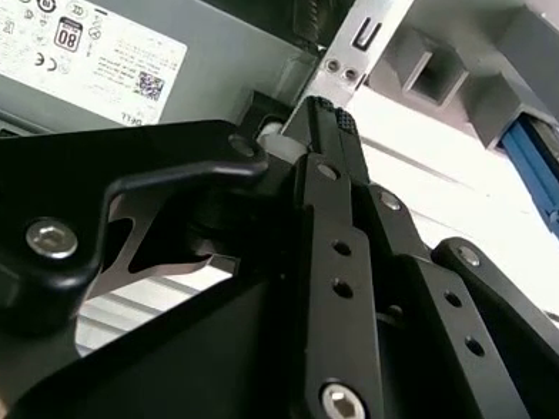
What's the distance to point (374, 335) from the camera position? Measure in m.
~0.079 meters
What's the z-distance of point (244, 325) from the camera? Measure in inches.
~3.2 inches
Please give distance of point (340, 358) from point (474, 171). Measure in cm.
~37.6 centimeters
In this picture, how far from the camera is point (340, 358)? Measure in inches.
~2.8 inches
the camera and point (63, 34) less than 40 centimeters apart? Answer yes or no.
yes
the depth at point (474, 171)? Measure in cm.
~41.9 centimeters
